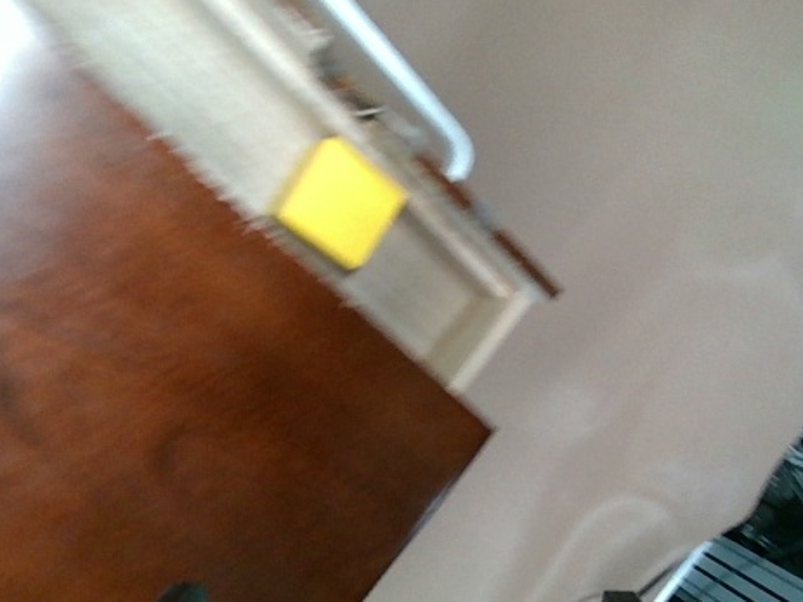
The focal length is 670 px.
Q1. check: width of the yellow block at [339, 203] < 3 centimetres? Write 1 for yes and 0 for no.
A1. 0

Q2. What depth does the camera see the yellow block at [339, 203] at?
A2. 36.4 centimetres

